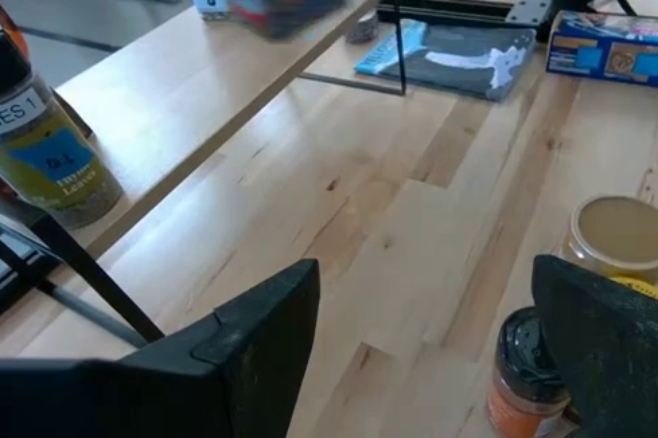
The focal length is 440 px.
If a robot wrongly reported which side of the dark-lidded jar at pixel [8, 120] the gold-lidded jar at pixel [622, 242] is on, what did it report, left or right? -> left
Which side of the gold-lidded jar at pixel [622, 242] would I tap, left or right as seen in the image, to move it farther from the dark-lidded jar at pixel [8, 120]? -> left
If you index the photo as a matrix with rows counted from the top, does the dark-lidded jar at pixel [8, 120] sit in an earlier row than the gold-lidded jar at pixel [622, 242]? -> yes
